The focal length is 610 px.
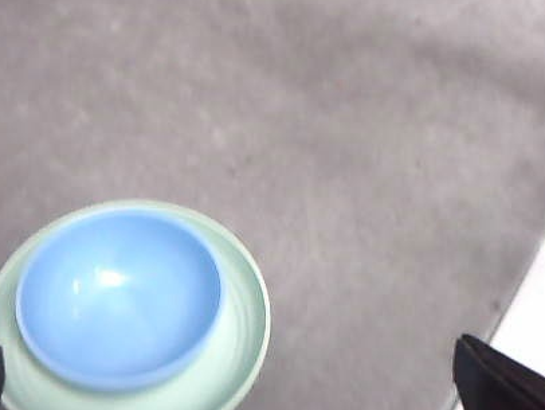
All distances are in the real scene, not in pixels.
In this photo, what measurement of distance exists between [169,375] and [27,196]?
8.84 inches

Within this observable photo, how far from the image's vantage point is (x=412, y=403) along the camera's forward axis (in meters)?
0.435

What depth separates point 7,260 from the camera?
0.472 meters

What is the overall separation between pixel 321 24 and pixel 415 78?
0.138 metres

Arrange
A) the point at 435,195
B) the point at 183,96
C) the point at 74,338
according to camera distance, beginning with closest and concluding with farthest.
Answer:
the point at 74,338, the point at 435,195, the point at 183,96

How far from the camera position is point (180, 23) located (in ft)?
2.374

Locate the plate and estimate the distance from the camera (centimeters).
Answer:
(242, 331), 44.1 centimeters

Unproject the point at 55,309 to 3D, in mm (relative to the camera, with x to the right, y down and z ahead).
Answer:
(-154, 75, 424)

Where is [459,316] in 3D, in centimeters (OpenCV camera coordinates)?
(14.7, 8.8, 49.1)

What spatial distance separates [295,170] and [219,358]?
0.710 ft

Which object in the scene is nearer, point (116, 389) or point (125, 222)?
point (116, 389)

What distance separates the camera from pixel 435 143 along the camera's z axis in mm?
631

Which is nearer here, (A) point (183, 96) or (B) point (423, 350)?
(B) point (423, 350)

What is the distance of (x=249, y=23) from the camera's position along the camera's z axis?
2.427 ft

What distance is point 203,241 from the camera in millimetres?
452

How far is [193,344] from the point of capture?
41.9 cm

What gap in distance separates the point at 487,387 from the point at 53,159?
1.667 ft

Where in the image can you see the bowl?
(117, 296)

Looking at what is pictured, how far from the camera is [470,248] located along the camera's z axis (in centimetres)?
54.1
